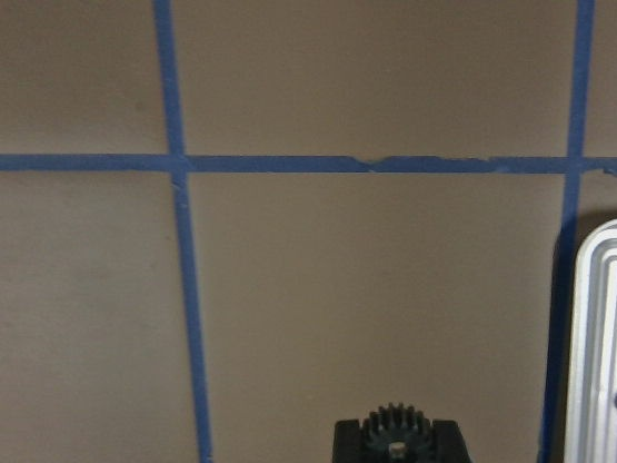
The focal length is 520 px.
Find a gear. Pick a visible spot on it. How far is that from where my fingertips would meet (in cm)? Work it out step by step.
Where the fingertips would meet: at (396, 453), depth ≈ 16.0 cm
Gear: at (398, 450), depth ≈ 13.9 cm
Forward = object depth − fingertip depth = 13.9 − 16.0 = -2.1 cm
Right of the fingertips ≈ -0.1 cm
Down from the fingertips ≈ -0.9 cm
Total distance = √(forward² + right² + down²) = √((-2.1)² + (-0.1)² + (-0.9)²) = 2.3 cm
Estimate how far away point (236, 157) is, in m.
0.31
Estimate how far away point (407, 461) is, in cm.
13.6
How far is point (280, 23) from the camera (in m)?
0.29
